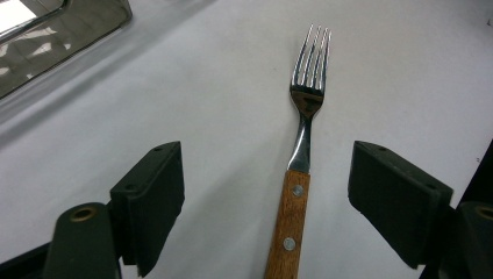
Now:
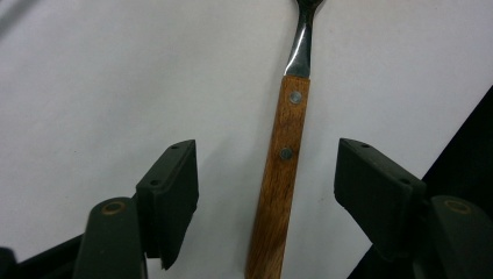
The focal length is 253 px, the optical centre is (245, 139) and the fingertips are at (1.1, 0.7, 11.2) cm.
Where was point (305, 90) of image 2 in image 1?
[306, 183]
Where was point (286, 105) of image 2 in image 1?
[289, 196]
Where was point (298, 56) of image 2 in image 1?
[299, 153]
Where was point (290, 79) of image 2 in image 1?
[292, 173]
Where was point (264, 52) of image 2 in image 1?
[269, 148]
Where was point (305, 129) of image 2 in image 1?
[306, 220]
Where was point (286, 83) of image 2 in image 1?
[289, 176]
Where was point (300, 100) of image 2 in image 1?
[302, 193]
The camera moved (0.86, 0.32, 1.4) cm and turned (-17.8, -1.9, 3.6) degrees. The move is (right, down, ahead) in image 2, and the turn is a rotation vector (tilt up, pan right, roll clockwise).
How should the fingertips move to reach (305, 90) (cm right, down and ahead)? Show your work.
Same point in image 1: (306, 183)
Lens distortion: small
Without the rotation = (306, 183) rotated by (17.8, 1.9, -3.6) degrees = (315, 100)
Disparity in x = 315 - 305 = 10 px
Pixels from centre = 315 - 245 = 70 px
Depth = (focal length · move right - pixels from centre · move ahead) / disparity = (253 · 0.86 - 70 · 1.4) / 10 = (217.58 - 98) / 10 = 119.58 / 10 = 12.0 cm
Right of the camera = (x - centre x) · depth / focal length = (305 - 245) · 12.0 / 253 = 2.8 cm
Down from the camera = (y - centre y) · depth / focal length = (90 - 139) · 12.0 / 253 = -2.3 cm
Offset = (right, down, depth) - fingertips = (2.8, -2.3, 12.0) - (1.1, 0.7, 11.2) = (1.7, -3.0, 0.8) cm
Between the fingers? no
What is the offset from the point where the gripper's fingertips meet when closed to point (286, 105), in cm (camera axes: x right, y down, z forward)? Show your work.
Same point in image 1: (289, 196)
Lens distortion: small
Without the rotation = (289, 196) rotated by (17.8, 1.9, -3.6) degrees = (298, 113)
Disparity in x = 298 - 286 = 12 px
Pixels from centre = 298 - 245 = 53 px
Depth = (focal length · move right - pixels from centre · move ahead) / disparity = (253 · 0.86 - 53 · 1.4) / 12 = (217.58 - 74.2) / 12 = 143.38 / 12 = 11.9 cm
Right of the camera = (x - centre x) · depth / focal length = (286 - 245) · 11.9 / 253 = 1.9 cm
Down from the camera = (y - centre y) · depth / focal length = (105 - 139) · 11.9 / 253 = -1.6 cm
Offset = (right, down, depth) - fingertips = (1.9, -1.6, 11.9) - (1.1, 0.7, 11.2) = (0.8, -2.3, 0.7) cm
Between the fingers? no
